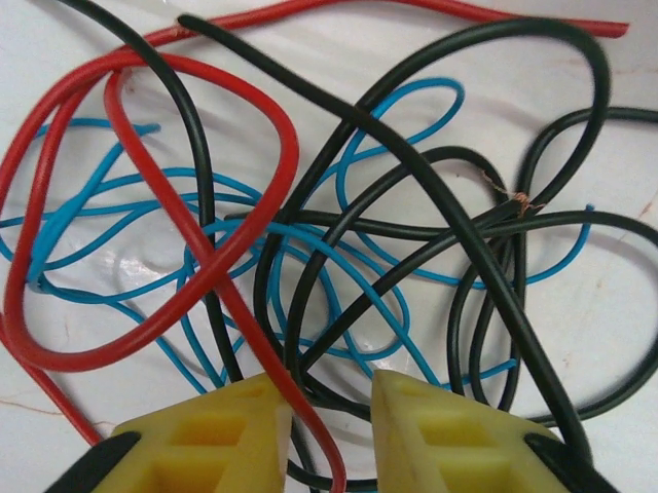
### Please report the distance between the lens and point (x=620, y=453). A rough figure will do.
About 5 in.

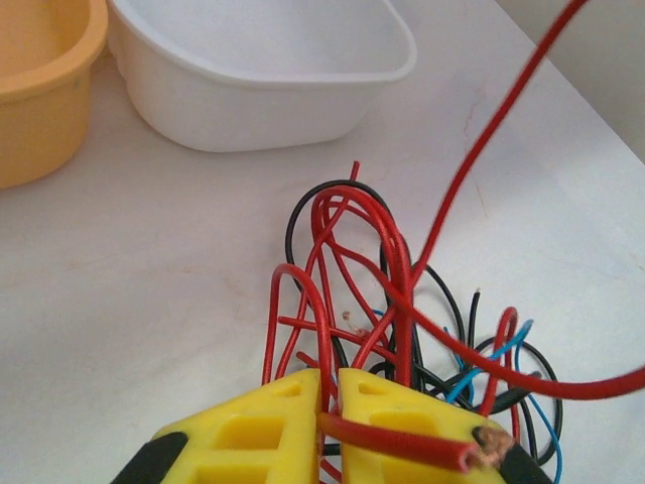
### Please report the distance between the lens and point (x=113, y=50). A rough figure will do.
About 8 in.

